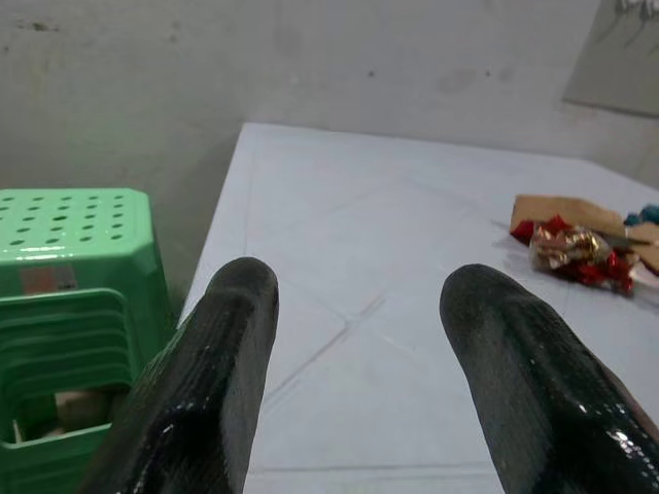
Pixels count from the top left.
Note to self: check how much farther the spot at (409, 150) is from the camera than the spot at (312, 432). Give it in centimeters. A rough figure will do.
64 cm
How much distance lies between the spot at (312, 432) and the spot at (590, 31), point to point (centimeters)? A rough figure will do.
103 cm
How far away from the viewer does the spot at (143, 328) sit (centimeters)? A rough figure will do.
65 cm
